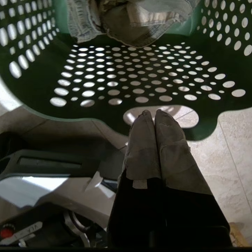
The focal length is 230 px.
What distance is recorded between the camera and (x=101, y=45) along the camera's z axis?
1.729 ft

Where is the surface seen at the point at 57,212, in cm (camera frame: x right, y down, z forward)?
(-14.0, 17.7, 47.4)

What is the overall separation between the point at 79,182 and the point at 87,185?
0.016 m

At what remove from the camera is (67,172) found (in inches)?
18.13

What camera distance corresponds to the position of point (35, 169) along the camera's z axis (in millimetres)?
450

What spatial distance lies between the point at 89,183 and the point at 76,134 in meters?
0.234

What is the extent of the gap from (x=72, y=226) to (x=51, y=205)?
6.6cm

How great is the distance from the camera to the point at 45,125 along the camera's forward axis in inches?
25.00

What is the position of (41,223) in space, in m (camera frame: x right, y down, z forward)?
(-0.174, 0.203, 0.482)

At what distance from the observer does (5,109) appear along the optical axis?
602 millimetres

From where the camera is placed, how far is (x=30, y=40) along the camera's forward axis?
0.369 metres

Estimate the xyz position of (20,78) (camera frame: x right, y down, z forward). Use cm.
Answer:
(-13.9, -6.3, 30.9)

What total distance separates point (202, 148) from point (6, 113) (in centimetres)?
60.9

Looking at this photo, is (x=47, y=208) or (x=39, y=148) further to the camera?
(x=39, y=148)

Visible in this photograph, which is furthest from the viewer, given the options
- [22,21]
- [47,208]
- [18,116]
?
[18,116]

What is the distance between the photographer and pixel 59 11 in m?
0.475

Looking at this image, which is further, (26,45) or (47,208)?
(47,208)

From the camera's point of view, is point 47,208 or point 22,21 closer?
point 22,21

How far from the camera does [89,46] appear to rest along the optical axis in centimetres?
52.1

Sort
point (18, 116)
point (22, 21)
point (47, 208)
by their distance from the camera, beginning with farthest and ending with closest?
1. point (18, 116)
2. point (47, 208)
3. point (22, 21)

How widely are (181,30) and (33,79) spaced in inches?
15.02

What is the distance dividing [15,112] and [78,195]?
0.298 m

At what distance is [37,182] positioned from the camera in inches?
17.09
